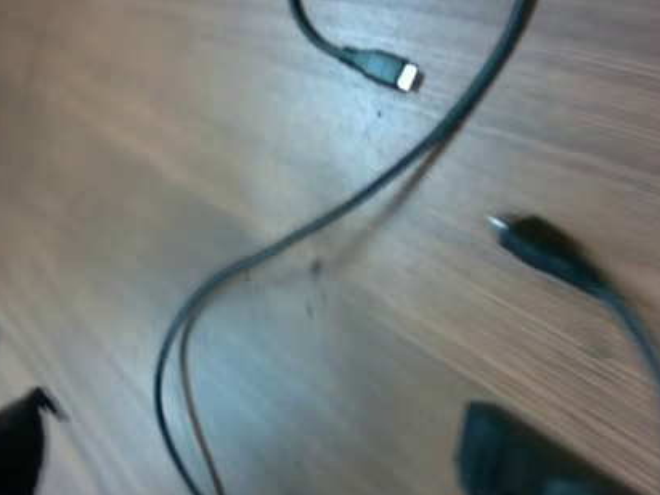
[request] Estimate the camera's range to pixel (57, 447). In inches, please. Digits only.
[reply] 16.8
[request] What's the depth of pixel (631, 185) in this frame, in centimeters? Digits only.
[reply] 22.2
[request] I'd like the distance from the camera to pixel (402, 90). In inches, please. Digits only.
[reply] 10.6
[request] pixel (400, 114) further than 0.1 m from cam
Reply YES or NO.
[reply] YES
